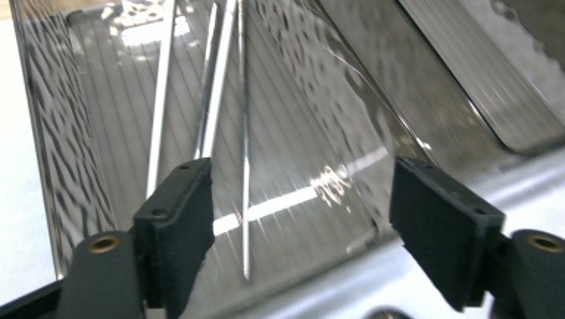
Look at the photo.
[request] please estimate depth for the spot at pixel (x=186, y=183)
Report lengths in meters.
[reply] about 0.086m
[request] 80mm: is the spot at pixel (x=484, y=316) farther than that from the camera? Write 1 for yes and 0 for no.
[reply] 1
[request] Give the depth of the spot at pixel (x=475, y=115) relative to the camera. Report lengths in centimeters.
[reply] about 25.5cm
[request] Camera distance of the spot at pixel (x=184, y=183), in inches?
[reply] about 3.4in
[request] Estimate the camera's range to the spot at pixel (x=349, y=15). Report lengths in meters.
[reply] about 0.282m
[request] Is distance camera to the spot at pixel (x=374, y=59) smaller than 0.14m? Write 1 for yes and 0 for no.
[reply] 0
